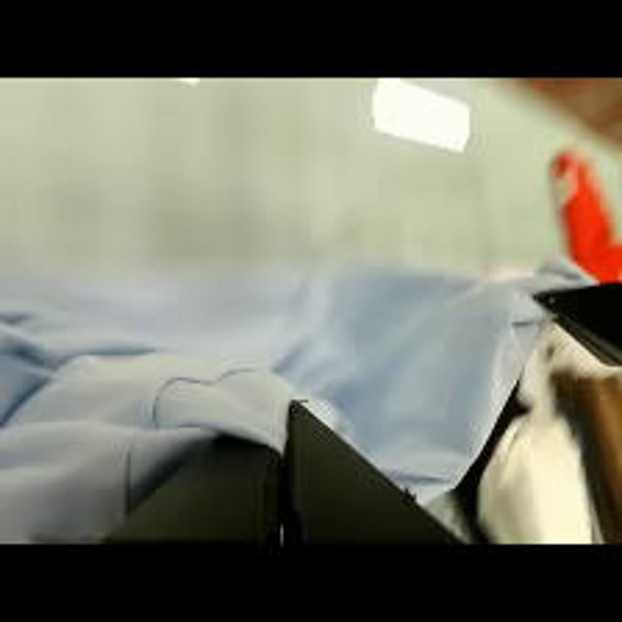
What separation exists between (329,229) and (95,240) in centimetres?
23.1

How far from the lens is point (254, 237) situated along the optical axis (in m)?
0.504

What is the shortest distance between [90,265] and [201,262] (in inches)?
3.41

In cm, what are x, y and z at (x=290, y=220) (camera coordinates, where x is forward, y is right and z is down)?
(53.9, 0.0, -8.2)

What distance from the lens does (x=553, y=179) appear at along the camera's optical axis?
1.013 meters

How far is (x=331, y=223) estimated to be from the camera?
57.9 cm

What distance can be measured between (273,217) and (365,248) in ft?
0.387

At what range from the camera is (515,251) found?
85.4cm

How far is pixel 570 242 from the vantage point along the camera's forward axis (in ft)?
3.321

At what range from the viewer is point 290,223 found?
1.767 feet

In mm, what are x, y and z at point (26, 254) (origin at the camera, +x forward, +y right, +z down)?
(368, -145, -37)

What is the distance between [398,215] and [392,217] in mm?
11

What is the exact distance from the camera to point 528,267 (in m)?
0.877

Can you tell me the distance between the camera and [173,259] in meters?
0.442

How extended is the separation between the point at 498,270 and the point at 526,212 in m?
0.150

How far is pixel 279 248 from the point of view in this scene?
0.522 m

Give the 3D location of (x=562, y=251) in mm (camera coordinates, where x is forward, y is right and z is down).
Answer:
(979, 400, -104)

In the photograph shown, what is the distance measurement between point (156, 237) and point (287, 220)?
0.439 ft
